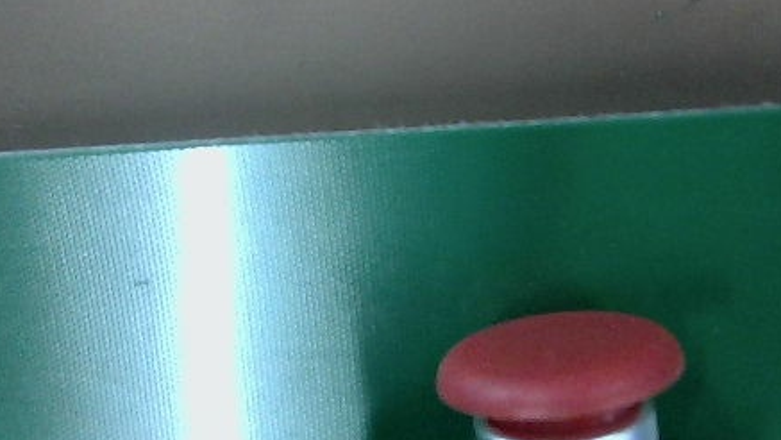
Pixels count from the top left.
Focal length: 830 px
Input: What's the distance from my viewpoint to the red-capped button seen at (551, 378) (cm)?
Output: 12.8 cm.
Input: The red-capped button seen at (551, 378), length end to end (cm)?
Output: 4.0 cm.
